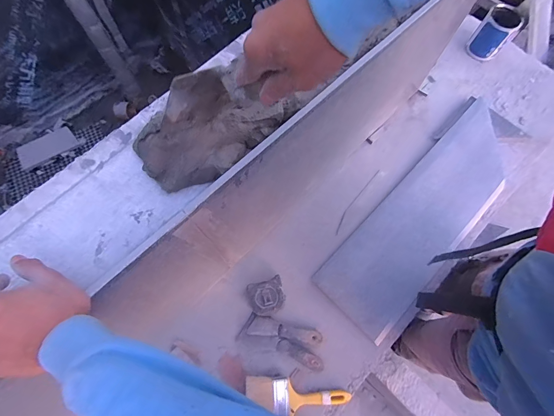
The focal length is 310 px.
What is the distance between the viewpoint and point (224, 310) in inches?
29.07

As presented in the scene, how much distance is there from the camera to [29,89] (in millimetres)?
1485

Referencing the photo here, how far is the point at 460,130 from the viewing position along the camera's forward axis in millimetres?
930

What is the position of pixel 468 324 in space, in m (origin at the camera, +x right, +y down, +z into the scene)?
(0.327, 0.199, 0.524)

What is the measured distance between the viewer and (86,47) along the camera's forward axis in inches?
59.66

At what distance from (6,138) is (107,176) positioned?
162.8cm

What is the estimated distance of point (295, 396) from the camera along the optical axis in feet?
2.23

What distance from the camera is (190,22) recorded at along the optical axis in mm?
1467

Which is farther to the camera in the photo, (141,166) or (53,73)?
(53,73)

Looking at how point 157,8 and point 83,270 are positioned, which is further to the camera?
point 157,8

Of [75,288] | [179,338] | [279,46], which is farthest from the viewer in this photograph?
[179,338]

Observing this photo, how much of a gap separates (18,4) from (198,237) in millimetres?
1503

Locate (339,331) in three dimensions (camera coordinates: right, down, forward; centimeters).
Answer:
(15.0, 29.4, 73.1)

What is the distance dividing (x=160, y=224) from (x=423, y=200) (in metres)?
0.70

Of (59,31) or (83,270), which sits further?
(59,31)

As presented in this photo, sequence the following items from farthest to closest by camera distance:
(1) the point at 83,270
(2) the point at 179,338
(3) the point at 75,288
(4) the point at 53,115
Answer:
(4) the point at 53,115
(2) the point at 179,338
(1) the point at 83,270
(3) the point at 75,288

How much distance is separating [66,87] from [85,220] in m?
1.60

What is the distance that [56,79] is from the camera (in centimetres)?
154.7

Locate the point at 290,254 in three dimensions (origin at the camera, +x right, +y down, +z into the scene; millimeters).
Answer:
(34, 119, 785)

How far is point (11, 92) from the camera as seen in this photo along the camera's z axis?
56.94 inches

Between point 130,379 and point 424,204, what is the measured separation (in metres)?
0.79

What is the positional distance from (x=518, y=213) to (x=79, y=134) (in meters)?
2.32

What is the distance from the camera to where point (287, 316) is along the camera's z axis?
0.74m
